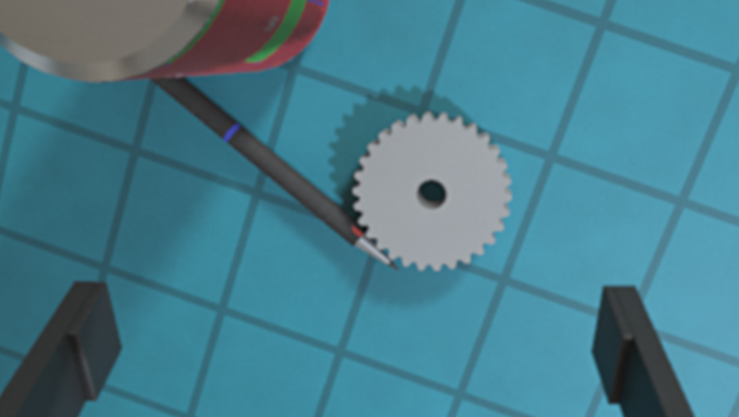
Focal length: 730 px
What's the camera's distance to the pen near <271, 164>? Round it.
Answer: About 11 inches.
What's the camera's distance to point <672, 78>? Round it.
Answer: About 10 inches.
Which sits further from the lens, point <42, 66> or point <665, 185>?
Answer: Point <665, 185>.
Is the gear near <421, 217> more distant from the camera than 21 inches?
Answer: No.
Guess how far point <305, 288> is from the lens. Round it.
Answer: About 12 inches.
